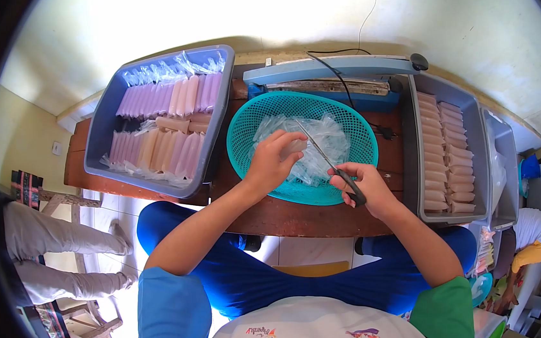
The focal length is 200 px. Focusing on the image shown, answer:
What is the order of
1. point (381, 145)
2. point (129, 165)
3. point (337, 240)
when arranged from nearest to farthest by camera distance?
point (129, 165) → point (381, 145) → point (337, 240)

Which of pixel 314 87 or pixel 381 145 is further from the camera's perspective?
pixel 381 145

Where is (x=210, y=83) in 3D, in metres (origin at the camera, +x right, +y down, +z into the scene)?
(-0.159, -0.222, 0.465)

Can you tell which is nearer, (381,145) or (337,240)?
(381,145)

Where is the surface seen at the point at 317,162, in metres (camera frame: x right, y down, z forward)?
(0.111, -0.016, 0.453)

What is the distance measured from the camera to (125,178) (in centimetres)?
36.3

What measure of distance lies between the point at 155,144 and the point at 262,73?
1.081 ft

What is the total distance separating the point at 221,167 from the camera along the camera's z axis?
507mm

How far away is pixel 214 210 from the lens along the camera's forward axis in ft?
1.027

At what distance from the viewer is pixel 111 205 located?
0.863 metres

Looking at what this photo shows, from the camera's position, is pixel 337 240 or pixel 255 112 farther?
pixel 337 240

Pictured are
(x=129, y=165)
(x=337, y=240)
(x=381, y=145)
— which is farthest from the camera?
(x=337, y=240)

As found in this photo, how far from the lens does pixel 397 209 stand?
26.0 cm

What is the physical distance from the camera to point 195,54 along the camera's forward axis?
1.381 feet

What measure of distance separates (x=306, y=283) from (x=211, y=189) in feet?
1.171

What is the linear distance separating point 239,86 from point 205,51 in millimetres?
153

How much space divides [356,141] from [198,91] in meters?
0.416

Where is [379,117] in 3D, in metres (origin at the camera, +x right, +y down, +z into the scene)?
(0.320, -0.156, 0.503)

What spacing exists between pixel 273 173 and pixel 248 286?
0.963 ft

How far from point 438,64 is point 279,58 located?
50.1cm

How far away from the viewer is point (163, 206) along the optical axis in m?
0.396

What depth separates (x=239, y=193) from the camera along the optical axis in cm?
32.3

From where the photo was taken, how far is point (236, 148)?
414 millimetres
